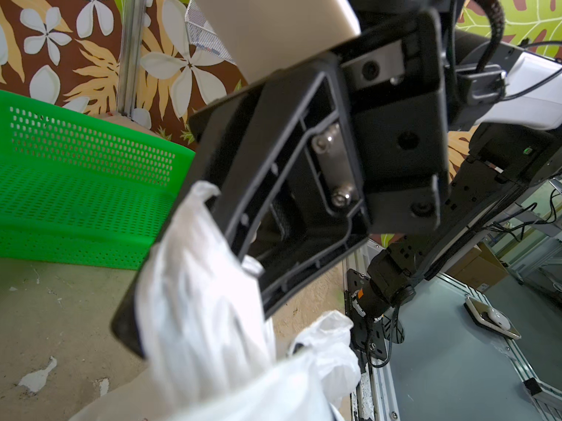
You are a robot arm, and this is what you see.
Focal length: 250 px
<question>From where this photo was taken, how far away is the plastic bag at 240,393?
A) 2.7 centimeters
B) 11.4 centimeters
C) 5.5 centimeters</question>
<answer>C</answer>
